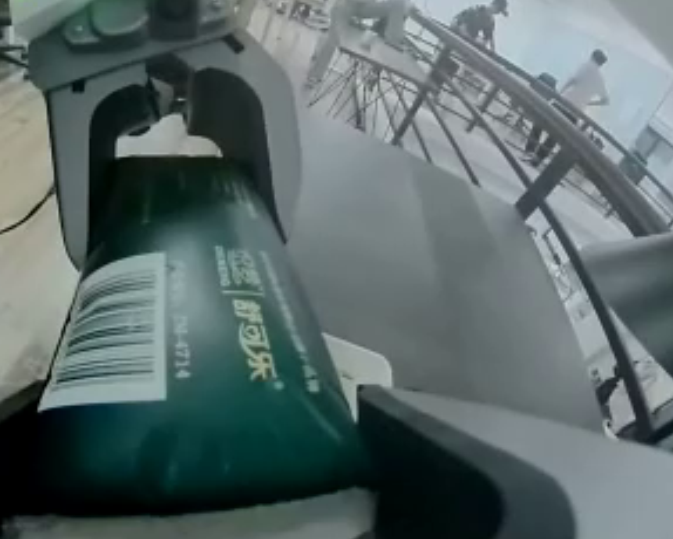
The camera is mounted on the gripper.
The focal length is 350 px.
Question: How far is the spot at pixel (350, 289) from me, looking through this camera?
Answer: 539mm.

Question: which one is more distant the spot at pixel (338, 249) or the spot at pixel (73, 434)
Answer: The spot at pixel (338, 249).

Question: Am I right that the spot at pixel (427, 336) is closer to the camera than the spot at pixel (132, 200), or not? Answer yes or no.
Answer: No.

